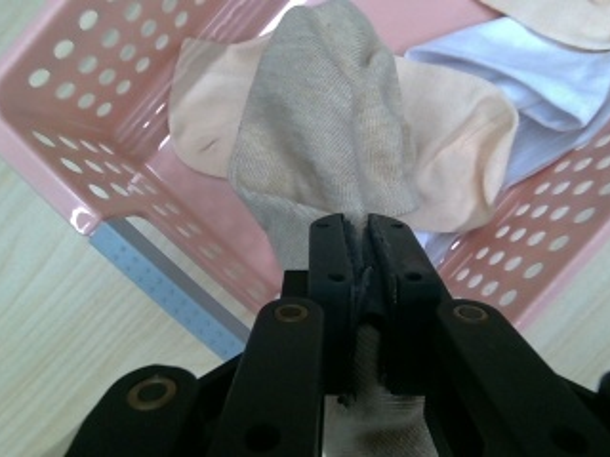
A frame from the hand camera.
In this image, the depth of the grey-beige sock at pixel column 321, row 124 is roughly 118 mm.
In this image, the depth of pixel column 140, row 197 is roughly 196 mm.
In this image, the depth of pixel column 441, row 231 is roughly 212 mm.
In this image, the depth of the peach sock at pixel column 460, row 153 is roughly 207 mm.
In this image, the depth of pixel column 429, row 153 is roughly 205 mm.
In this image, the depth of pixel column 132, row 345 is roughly 244 mm.
